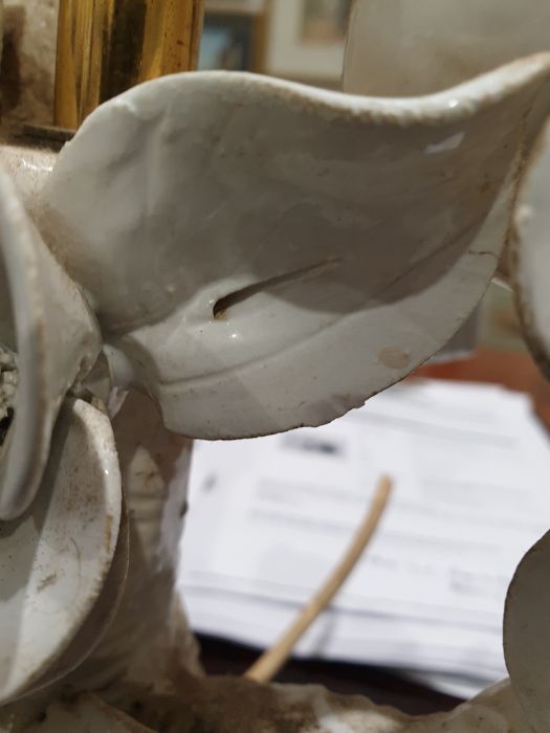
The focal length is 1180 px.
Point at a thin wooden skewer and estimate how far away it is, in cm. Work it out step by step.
Pixel: (324, 592)
Edges: (261, 682), (391, 481)
Size in the image = sqrt((391 - 261)^2 + (682 - 481)^2) = 239 px
Real size ≈ 6.5 cm
Depth = focal length * real size / size in the image = 1180 * 6.5 / 239 = 32.1 cm
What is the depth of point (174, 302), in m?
0.179
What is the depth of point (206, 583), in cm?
33.7
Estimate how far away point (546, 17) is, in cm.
17.5
